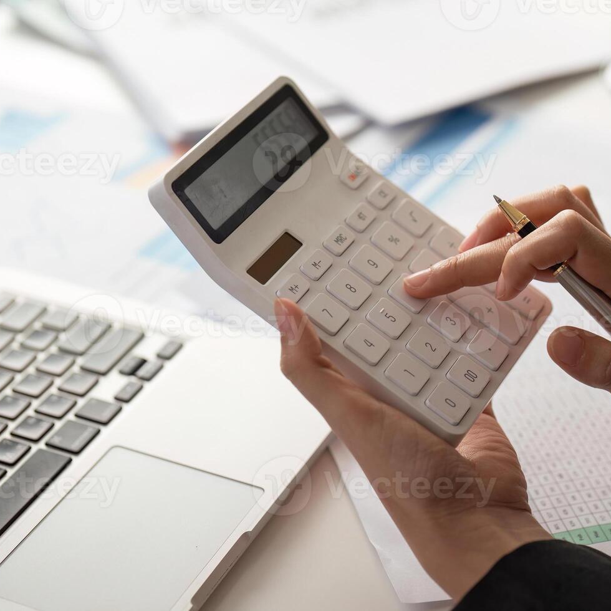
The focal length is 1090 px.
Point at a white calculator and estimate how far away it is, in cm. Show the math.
Position in the image: (341, 258)
Edges: (202, 141), (495, 386)
Size in the image = √((495 − 202)² + (386 − 141)²) = 382 px
Real size ≈ 15.1 cm
Depth = focal length × real size / size in the image = 1090 × 15.1 / 382 = 43.1 cm
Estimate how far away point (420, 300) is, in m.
0.438
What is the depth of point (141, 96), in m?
0.684
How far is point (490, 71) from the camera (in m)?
0.705
